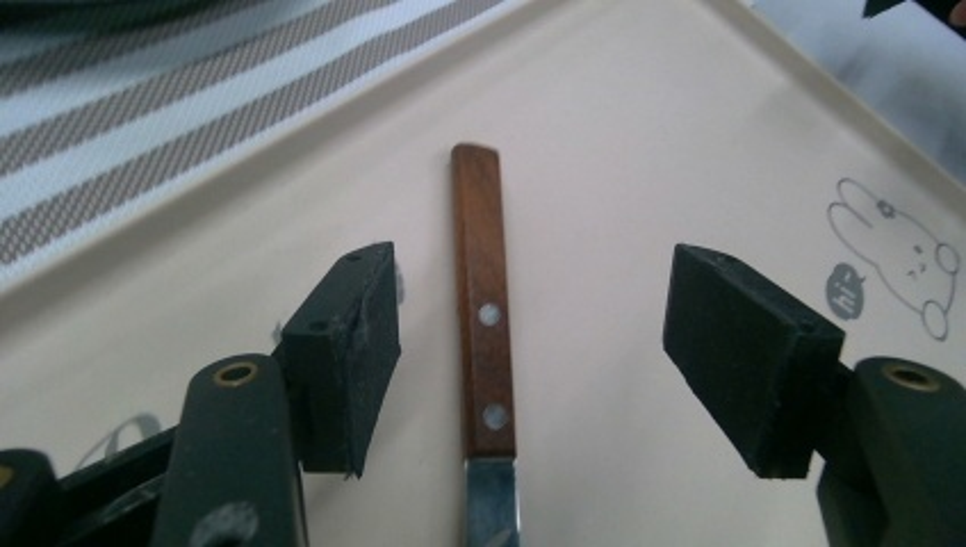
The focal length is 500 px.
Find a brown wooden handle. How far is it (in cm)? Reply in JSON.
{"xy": [488, 427], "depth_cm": 12.5}
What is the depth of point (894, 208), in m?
0.244
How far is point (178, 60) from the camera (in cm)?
15.7
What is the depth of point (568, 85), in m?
0.206
